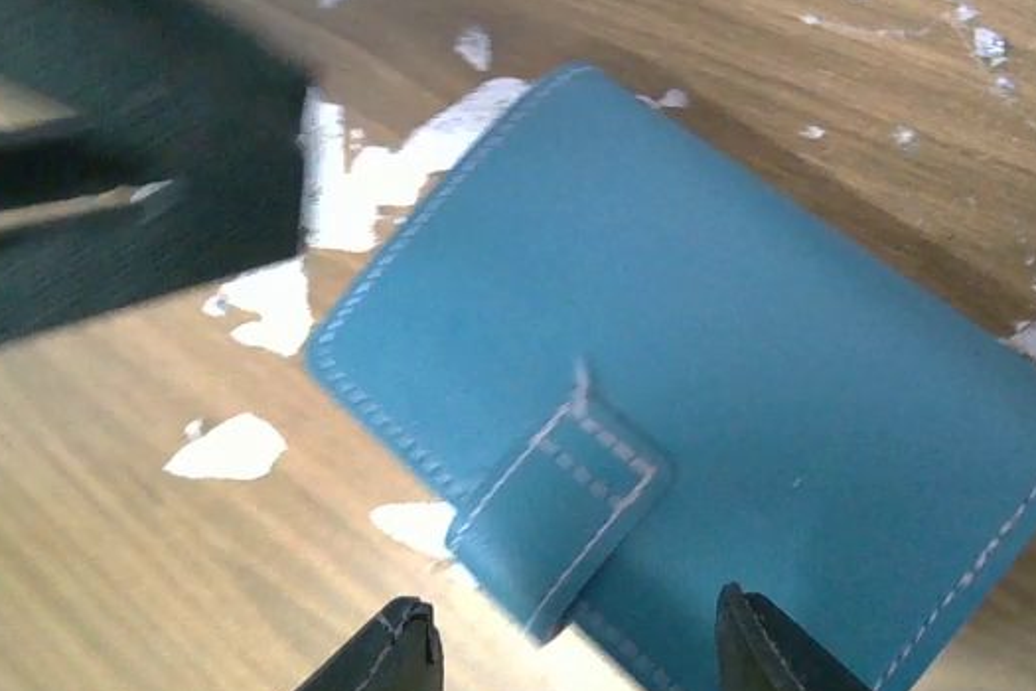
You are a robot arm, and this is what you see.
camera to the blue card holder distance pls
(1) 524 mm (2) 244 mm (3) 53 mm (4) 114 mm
4
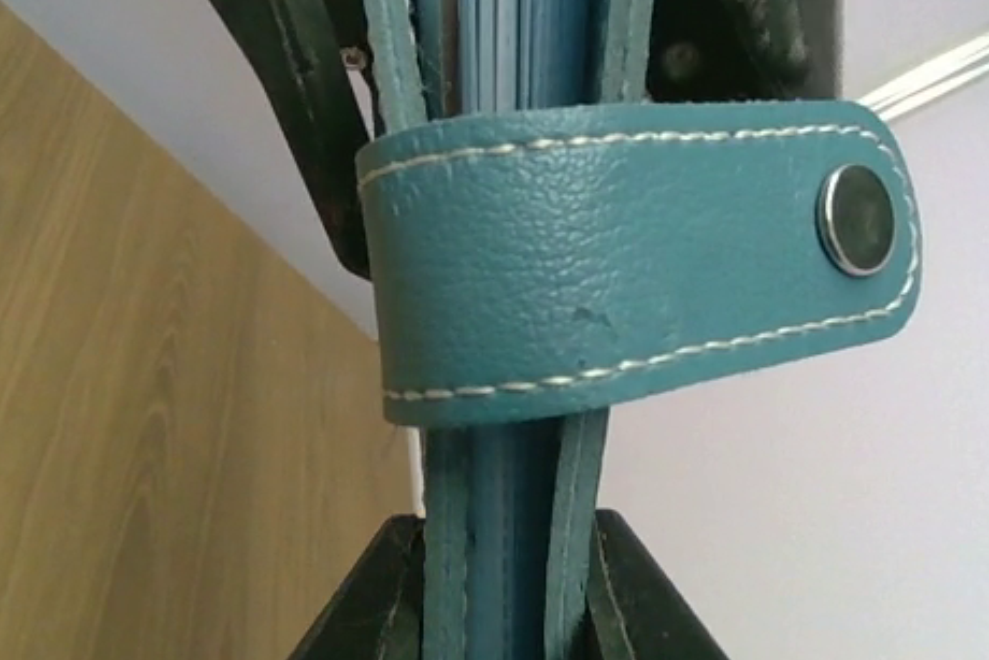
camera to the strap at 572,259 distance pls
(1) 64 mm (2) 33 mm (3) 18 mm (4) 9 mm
1
